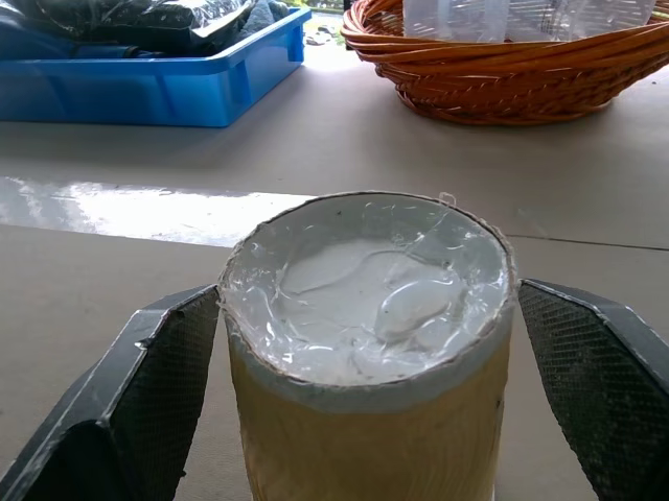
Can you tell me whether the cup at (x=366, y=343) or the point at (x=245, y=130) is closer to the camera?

The cup at (x=366, y=343).

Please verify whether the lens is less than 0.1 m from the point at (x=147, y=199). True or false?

False.

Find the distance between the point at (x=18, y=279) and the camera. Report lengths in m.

Around 0.211 m.

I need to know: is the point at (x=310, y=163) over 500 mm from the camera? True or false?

False.

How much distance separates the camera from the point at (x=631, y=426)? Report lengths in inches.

Around 2.4 in.

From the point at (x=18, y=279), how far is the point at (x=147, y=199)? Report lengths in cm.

Around 8.3 cm.

